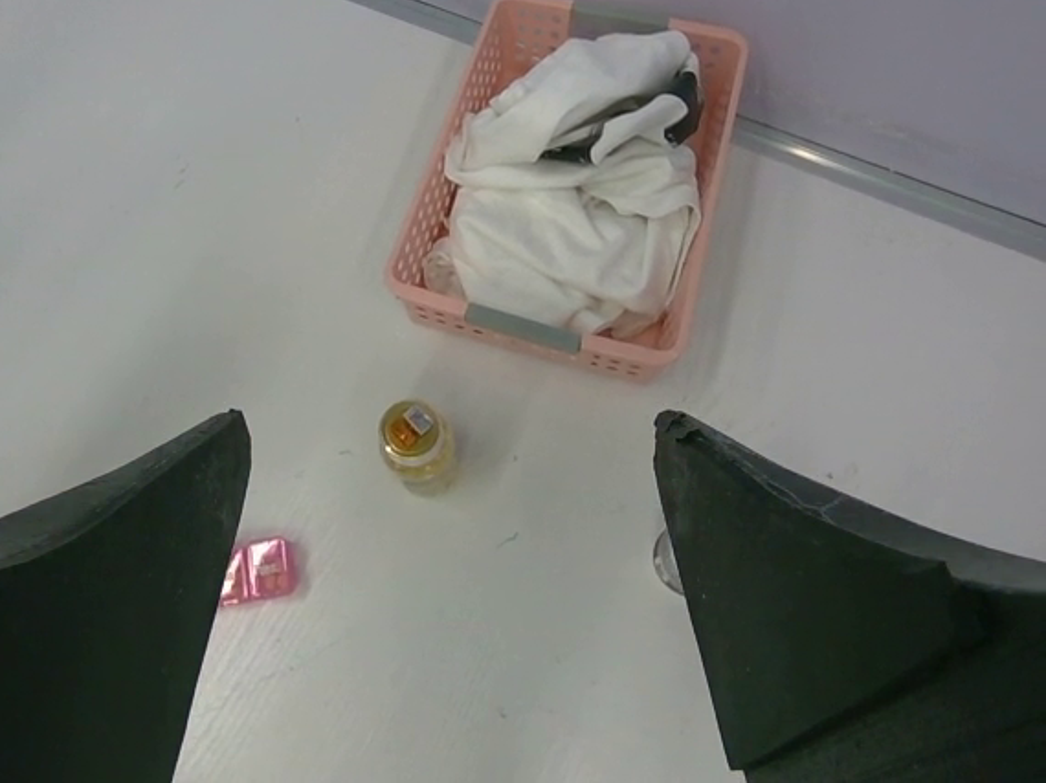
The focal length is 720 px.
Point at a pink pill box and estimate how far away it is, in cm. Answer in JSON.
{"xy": [261, 573], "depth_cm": 48.6}
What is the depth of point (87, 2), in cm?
73.1
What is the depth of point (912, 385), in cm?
53.0
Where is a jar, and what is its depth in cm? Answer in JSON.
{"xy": [415, 435], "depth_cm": 44.1}
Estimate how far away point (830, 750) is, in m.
0.083
